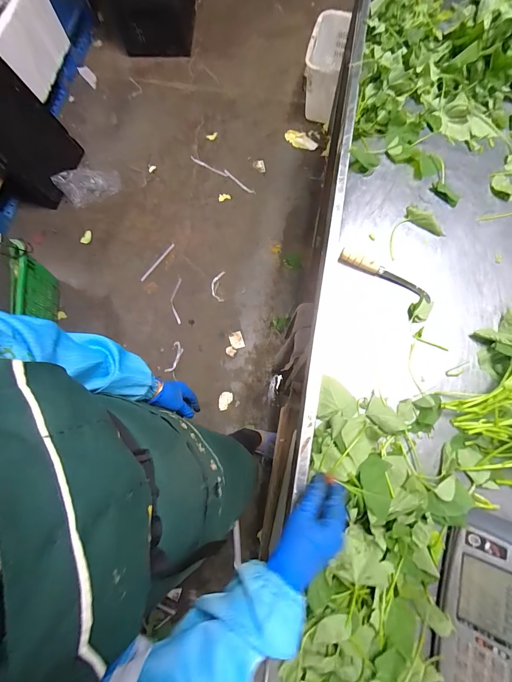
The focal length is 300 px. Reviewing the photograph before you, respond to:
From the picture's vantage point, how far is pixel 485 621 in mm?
438

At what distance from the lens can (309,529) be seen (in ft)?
1.235

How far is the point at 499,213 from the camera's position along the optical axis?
0.676m

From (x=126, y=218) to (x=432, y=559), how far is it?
1736 mm

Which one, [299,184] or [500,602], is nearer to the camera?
[500,602]

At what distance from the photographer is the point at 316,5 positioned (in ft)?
6.242

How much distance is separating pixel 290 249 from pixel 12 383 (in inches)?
58.41

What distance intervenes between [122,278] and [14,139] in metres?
0.846

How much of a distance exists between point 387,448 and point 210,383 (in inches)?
36.79

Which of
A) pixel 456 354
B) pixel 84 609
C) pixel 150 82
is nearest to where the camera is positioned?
pixel 84 609

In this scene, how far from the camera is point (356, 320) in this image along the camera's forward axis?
626mm

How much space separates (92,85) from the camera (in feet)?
6.002

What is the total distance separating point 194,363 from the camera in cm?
138.6

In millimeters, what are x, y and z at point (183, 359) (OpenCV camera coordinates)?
(-332, 85, 1390)

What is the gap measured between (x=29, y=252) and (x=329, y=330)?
4.201 feet

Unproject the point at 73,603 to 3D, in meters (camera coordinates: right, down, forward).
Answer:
(-0.110, 0.159, 0.183)

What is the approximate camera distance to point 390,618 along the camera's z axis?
45.7 centimetres

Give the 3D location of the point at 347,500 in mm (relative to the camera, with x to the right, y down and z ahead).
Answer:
(140, 245, 464)

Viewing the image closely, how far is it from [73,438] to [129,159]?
1911mm

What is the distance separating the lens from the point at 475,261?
642 millimetres

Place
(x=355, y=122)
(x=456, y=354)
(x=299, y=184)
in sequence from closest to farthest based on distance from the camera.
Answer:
(x=456, y=354), (x=355, y=122), (x=299, y=184)

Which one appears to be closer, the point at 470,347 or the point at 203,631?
the point at 203,631

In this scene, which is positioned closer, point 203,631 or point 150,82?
point 203,631
